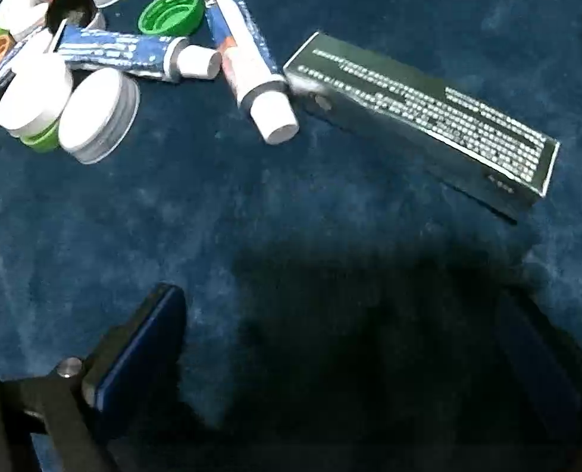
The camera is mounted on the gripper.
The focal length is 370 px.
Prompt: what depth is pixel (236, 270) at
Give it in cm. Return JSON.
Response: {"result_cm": 11}

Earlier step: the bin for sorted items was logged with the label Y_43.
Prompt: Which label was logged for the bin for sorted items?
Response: Y_43

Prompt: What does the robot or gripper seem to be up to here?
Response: Probably picking up or sorting small items

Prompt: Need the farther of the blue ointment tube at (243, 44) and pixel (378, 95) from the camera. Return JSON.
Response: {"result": "blue ointment tube at (243, 44)"}

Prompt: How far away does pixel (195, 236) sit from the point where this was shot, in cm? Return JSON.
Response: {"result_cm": 11}

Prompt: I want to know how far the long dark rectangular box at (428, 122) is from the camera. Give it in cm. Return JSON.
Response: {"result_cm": 9}

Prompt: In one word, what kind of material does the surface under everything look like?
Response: Fabric

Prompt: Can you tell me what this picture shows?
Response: A gripper's fingers reach over a dark blue surface where a long dark box with printed text, a couple of tubes with white caps and several round lids are lying.

